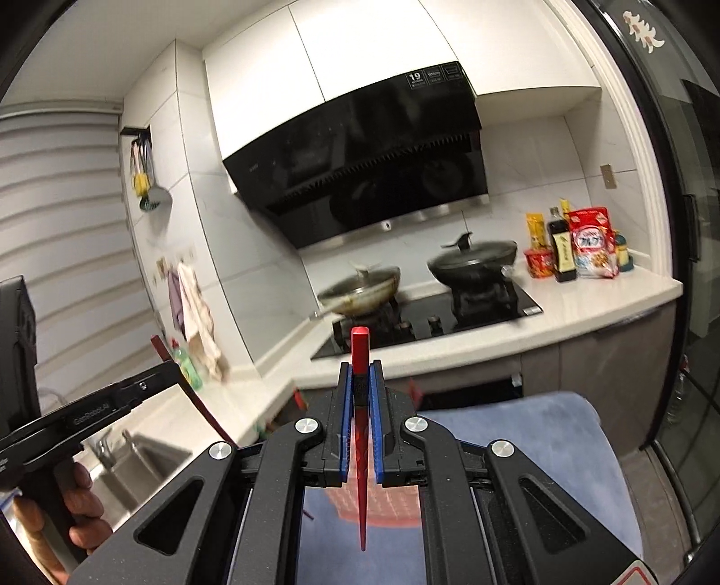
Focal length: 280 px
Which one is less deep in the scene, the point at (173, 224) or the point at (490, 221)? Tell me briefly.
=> Closer: the point at (173, 224)
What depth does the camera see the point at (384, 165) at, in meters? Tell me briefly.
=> 0.936 m from the camera.
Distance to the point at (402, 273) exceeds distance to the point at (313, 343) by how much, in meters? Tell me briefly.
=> by 0.164 m
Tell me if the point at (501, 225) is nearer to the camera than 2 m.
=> Yes
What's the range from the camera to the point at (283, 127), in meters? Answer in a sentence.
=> It's roughly 0.765 m from the lens.
